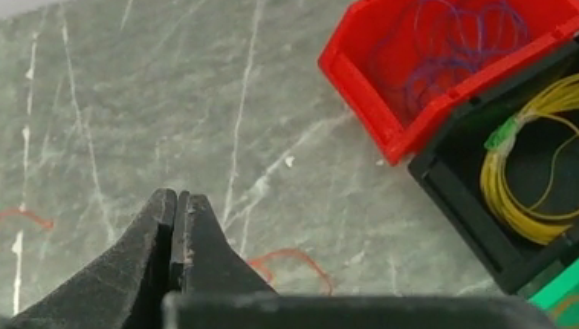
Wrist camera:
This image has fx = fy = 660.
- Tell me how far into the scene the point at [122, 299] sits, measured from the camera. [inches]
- ~3.4 inches
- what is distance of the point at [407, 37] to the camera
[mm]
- ~594 millimeters
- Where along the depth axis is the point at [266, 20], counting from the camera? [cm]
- ~65.7 centimeters
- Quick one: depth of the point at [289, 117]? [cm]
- ~60.6 centimeters
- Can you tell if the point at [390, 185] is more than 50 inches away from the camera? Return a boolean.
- False
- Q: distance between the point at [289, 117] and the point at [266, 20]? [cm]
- ~11.5 centimeters
